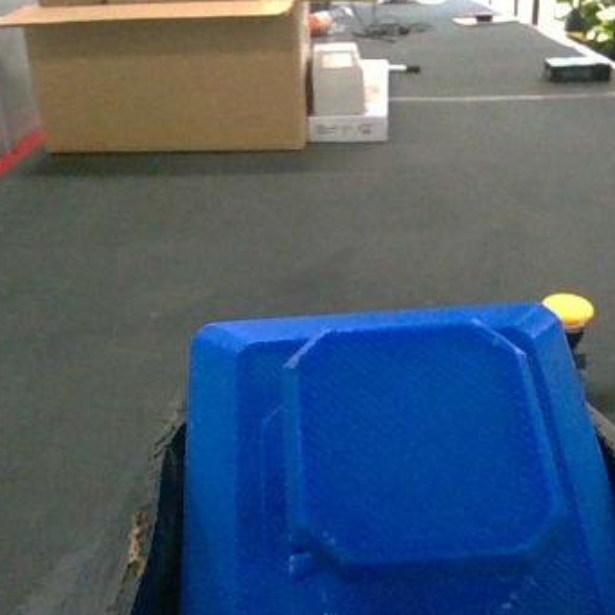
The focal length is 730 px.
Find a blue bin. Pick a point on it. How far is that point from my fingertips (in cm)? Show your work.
Where the fingertips would meet: pixel (371, 420), depth: about 10.0 cm
Blue bin: pixel (401, 504), depth: about 7.1 cm
Forward = object depth - fingertip depth = 7.1 - 10.0 = -2.9 cm
Right of the fingertips: about 0.0 cm
Down from the fingertips: about 0.2 cm
Total distance = sqrt(forward^2 + right^2 + down^2) = sqrt((-2.9)^2 + 0.0^2 + 0.2^2) = 2.9 cm
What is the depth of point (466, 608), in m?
0.068
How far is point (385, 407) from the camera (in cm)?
7.5
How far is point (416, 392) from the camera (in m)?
0.076
